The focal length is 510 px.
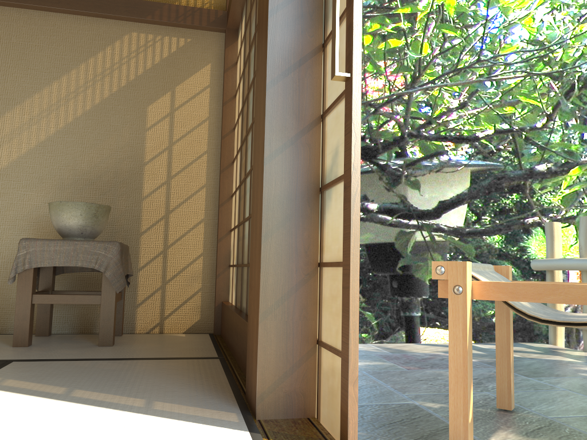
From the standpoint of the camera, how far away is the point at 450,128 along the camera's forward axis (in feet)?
25.1

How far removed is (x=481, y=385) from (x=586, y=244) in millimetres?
1931

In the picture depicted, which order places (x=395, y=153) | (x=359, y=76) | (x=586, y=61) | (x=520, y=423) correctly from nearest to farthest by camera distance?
1. (x=359, y=76)
2. (x=520, y=423)
3. (x=586, y=61)
4. (x=395, y=153)

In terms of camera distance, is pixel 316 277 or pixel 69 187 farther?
pixel 69 187

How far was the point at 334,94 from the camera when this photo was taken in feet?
5.26

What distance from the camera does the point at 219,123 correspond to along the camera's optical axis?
377 cm

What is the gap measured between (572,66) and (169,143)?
5.68 m

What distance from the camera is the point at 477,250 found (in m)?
7.26

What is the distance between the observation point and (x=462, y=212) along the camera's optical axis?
744cm

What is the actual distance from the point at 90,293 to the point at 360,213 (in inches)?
218

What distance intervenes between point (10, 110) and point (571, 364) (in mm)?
4077

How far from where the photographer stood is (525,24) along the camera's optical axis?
716cm

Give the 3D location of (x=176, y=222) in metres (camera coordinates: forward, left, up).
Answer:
(3.63, 0.83, -0.01)

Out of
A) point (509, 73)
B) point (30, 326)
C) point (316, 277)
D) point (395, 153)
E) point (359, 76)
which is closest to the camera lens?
point (359, 76)

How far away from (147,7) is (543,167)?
18.0 feet

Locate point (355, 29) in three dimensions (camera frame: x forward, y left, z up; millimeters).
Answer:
(1411, -173, 529)

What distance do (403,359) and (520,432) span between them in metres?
1.50

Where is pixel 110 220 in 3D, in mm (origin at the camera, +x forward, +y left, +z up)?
(3537, 1274, -2)

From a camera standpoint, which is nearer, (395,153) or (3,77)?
(3,77)

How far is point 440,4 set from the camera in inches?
312

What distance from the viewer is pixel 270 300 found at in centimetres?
160

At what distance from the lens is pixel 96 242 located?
113 inches

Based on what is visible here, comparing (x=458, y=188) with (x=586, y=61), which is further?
(x=458, y=188)
